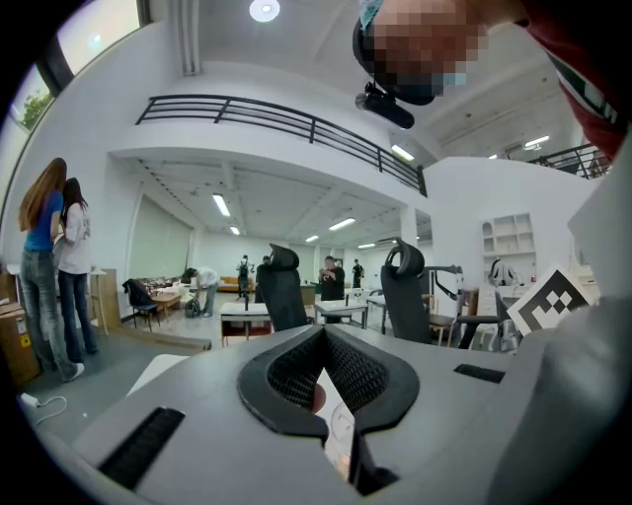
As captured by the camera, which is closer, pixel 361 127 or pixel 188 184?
pixel 188 184

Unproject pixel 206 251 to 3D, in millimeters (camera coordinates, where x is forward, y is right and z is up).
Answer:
(4878, -4289, 28)

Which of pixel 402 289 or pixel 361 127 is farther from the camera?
pixel 361 127

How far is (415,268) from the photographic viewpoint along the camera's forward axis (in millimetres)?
649

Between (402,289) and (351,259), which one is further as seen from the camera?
(351,259)

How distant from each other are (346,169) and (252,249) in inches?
189.29

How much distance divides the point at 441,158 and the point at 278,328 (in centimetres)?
694.0

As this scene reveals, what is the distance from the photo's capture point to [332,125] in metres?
2.226

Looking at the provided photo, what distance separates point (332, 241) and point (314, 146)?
445.1cm

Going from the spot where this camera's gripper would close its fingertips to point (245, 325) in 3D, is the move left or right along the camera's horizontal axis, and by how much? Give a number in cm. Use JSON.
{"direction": "left", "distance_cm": 92.7}

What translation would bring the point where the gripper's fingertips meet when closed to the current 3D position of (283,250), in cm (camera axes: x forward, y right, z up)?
(89.9, -25.6, 6.5)

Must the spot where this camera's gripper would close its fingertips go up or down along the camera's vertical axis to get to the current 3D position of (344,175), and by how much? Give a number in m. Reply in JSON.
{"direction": "up", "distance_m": 1.192}

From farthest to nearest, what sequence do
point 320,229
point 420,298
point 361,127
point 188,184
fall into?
1. point 320,229
2. point 361,127
3. point 188,184
4. point 420,298

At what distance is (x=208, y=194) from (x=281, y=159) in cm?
230.1

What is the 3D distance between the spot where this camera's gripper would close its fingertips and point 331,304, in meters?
2.093

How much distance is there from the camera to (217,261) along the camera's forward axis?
16.488 feet

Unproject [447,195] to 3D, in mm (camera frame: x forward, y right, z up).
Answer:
(2580, 2814, 1238)

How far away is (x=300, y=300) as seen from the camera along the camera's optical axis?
3.580ft

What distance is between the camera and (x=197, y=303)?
2.553 meters

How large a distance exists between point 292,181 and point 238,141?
3.941 feet

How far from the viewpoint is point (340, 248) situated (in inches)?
259.93

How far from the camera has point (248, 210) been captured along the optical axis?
12.271 feet

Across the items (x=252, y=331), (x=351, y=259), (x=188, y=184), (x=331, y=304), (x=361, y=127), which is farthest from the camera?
(x=351, y=259)

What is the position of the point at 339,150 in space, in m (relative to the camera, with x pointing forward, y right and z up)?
(2.299, 0.335, 1.772)

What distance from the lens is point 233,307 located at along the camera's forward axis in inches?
59.09

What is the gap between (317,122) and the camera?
2.183m

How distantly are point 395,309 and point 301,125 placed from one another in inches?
112.43
